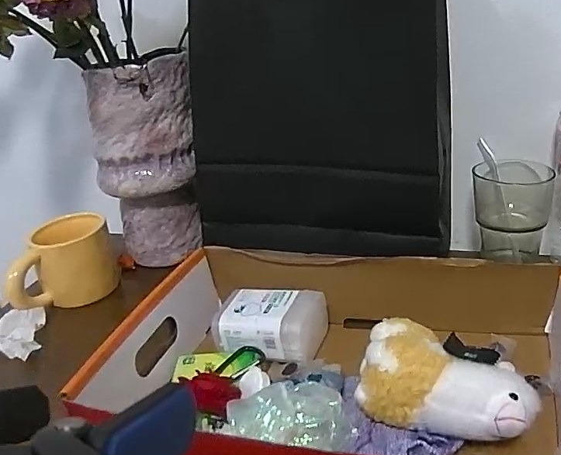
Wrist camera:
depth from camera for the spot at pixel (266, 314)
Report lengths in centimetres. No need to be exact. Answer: 47
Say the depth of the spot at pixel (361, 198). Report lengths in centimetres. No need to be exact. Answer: 54
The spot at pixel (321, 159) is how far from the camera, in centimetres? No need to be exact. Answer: 55
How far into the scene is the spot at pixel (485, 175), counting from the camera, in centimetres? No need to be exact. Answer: 60
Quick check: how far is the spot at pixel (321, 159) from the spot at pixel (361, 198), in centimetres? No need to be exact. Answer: 5
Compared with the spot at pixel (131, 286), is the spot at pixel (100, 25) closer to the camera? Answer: yep
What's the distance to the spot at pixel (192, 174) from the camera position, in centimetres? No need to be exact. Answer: 64
